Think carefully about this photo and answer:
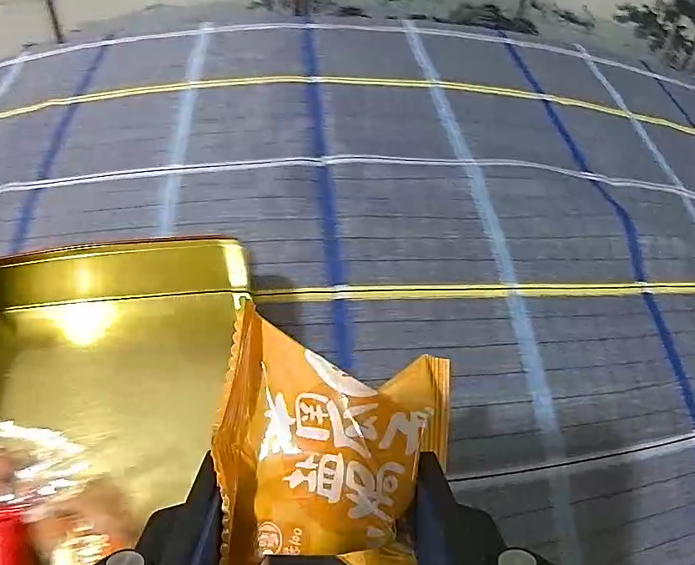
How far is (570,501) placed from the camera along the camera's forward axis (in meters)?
0.222

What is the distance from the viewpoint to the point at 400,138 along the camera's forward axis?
36.9 cm

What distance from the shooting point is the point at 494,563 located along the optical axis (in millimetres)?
74

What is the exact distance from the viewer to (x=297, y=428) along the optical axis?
106 mm

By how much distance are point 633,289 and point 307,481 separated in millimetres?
289

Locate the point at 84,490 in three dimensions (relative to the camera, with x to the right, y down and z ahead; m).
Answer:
(-0.113, 0.087, 0.187)

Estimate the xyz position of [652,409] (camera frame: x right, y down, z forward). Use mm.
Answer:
(179, 69, 255)

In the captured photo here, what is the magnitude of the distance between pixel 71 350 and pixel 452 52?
425mm

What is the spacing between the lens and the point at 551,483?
22.8cm

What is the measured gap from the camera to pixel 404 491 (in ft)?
0.340

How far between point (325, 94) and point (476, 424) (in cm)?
28.2

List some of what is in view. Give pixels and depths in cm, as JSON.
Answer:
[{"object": "orange snack packet", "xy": [333, 451], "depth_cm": 10.4}, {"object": "checked tablecloth", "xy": [407, 184], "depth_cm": 34.0}, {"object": "open gold tin", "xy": [58, 352], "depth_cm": 24.6}]

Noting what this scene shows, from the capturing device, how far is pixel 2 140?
35.3 cm

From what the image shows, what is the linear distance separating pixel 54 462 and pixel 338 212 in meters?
0.216

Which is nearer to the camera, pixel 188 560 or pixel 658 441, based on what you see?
pixel 188 560

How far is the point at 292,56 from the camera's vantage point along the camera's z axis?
433 millimetres

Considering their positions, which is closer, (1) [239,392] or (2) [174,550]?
(2) [174,550]
